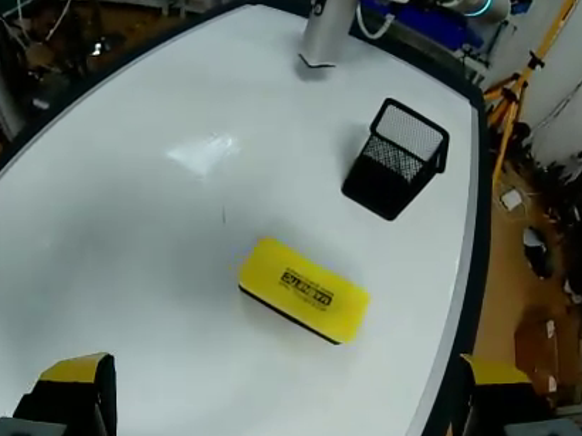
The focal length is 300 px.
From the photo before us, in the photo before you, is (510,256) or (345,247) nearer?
(345,247)

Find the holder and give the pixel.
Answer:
[393,158]

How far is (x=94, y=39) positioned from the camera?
159.2 cm

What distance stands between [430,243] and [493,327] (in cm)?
127.6

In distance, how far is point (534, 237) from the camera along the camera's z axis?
149.6cm

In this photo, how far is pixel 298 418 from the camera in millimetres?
208

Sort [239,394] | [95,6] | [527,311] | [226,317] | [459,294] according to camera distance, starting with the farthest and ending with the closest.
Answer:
[95,6]
[527,311]
[459,294]
[226,317]
[239,394]

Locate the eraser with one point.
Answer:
(304, 290)

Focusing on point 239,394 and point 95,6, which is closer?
point 239,394

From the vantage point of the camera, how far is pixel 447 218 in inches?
13.81

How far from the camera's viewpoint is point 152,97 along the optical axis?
1.205ft

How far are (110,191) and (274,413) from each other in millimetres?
275

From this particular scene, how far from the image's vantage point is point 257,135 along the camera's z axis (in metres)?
0.358

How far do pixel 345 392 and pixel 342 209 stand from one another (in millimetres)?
188

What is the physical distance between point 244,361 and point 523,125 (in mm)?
2299

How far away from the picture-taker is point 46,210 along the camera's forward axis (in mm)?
253

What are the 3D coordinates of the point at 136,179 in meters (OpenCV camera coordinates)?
(-0.168, -0.043, 0.296)

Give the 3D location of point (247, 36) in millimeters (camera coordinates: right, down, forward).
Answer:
(-81, -352, 499)

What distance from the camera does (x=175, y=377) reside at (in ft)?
0.681
